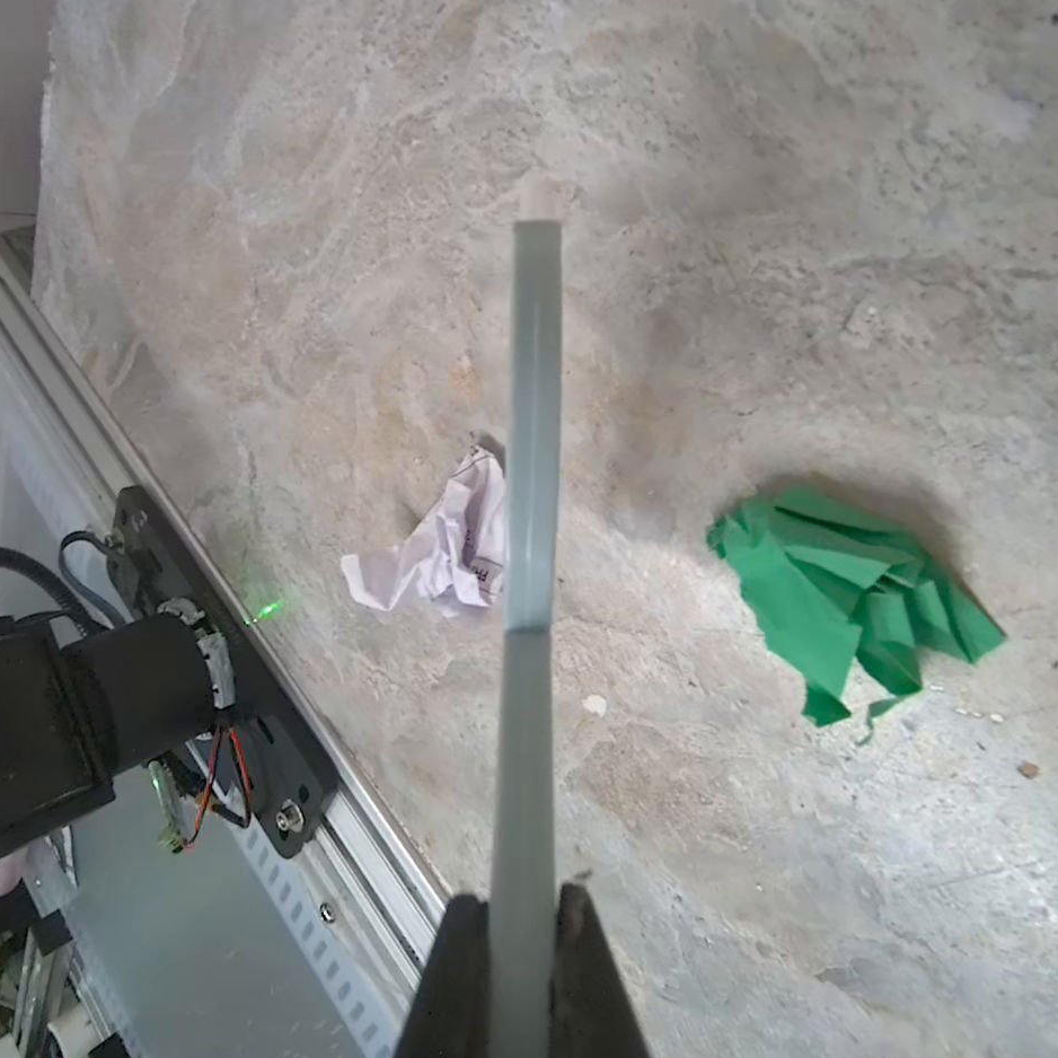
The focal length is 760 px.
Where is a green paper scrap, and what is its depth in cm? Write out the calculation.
Position in the image: (849, 594)
Opposite edges: (766, 638), (919, 544)
Apparent size = sqrt((919 - 766)^2 + (638 - 544)^2) = 180 px
Physical size: about 3.9 cm
Distance = focal length * physical size / apparent size = 760 * 3.9 / 180 = 16.5 cm
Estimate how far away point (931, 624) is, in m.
0.173
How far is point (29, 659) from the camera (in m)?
0.317
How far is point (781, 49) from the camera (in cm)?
17.5
